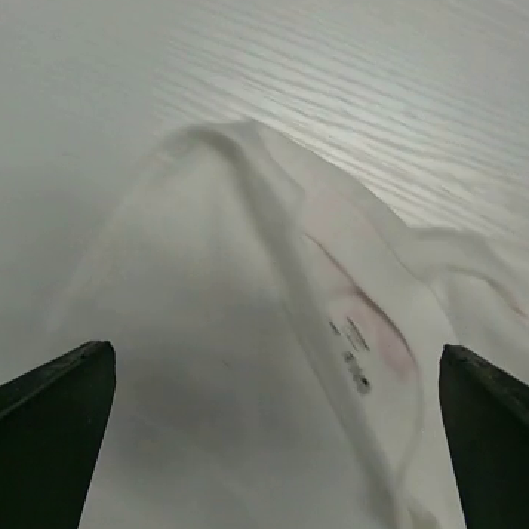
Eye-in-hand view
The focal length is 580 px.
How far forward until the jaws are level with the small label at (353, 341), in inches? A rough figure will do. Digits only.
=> 3
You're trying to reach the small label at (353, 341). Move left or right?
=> right
